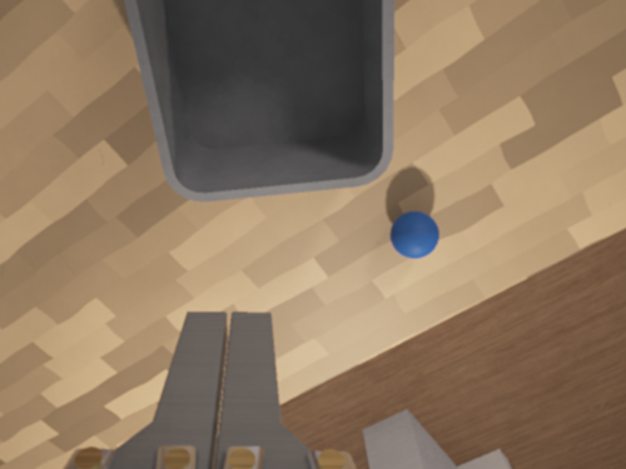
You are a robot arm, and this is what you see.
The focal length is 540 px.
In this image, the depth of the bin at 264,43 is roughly 15.4 inches.
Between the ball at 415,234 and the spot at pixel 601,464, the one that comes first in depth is the ball at 415,234.
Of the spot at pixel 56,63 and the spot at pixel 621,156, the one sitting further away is the spot at pixel 621,156.
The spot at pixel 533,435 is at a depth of 71.9 inches.
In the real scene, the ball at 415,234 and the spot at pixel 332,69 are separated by 5.7 inches, point to point.
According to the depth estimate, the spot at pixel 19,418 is 22.4 inches from the camera.
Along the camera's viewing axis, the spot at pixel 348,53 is 15.7 inches out.
